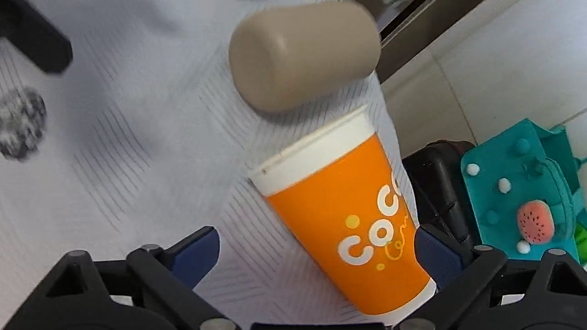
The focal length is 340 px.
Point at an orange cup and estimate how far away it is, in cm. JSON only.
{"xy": [331, 186], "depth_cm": 17.8}
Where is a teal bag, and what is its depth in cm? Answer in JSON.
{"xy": [532, 162], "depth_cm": 48.4}
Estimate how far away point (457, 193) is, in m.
0.623
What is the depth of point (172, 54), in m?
0.229
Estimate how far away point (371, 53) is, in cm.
25.1
